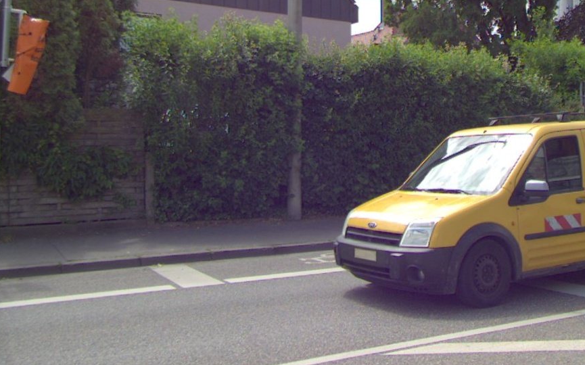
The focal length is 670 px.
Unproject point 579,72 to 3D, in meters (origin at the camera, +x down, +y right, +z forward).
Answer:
(-2.75, 7.47, 16.92)

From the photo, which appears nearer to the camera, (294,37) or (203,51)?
(203,51)

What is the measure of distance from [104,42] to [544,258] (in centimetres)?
828

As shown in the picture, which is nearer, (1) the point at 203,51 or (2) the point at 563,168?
(2) the point at 563,168

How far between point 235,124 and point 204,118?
1.82 feet

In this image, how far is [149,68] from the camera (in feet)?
36.9

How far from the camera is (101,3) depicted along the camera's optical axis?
36.9ft

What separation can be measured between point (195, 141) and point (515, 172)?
5.50 m

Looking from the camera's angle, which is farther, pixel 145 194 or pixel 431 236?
pixel 145 194

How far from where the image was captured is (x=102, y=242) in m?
9.57

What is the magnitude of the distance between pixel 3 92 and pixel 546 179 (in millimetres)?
8061

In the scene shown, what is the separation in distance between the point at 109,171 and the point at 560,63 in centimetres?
1234

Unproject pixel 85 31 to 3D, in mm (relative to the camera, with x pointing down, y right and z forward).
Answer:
(-2487, -3541, 11366)

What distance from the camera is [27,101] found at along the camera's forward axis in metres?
10.5

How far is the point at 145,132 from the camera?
1100cm

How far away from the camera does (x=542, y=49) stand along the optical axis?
56.7ft

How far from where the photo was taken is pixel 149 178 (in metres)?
11.7

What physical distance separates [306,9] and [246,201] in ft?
45.2

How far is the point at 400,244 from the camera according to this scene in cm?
671

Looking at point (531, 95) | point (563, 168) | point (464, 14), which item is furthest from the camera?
point (464, 14)

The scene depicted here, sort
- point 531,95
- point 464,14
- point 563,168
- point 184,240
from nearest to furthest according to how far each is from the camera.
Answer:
point 563,168 → point 184,240 → point 531,95 → point 464,14

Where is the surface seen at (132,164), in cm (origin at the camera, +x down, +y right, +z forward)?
(-31, -274, 1155)

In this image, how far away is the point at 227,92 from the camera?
11.8 metres
